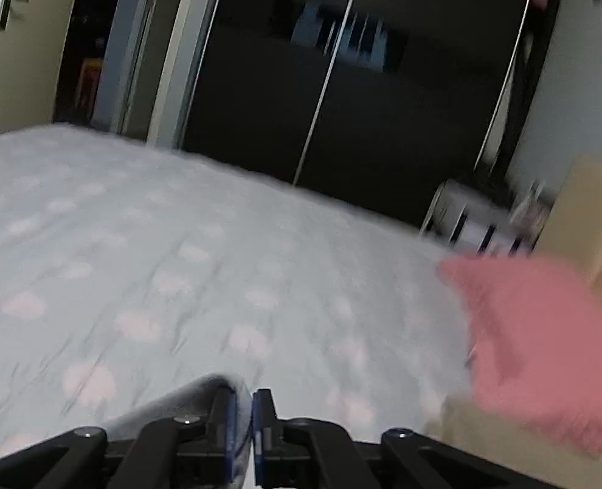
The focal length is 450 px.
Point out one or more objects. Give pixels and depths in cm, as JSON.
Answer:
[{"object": "bed", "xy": [145, 270], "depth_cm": 77.2}]

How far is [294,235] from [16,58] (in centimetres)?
183.9

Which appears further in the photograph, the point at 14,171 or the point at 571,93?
the point at 571,93

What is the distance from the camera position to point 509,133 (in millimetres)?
2272

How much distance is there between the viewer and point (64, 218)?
85.6 centimetres

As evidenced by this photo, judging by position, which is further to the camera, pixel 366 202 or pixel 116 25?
pixel 116 25

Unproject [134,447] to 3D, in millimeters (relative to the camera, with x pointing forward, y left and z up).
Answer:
(81, 33, -41)

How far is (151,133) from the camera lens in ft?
7.888

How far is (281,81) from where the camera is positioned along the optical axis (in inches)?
90.88

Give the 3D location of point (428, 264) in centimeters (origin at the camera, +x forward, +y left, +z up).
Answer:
(129.2, -36.9, -5.1)

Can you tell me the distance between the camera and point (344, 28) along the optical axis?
2178mm

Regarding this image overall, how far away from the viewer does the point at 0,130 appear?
1.933 m

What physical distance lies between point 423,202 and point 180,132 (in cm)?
136.9

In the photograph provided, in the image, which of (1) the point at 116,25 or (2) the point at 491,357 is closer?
(2) the point at 491,357

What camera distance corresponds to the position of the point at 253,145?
2.431 m

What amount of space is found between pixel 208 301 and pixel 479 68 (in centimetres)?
205.9

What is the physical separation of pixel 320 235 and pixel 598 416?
817 mm

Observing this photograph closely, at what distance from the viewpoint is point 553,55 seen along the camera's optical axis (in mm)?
2049
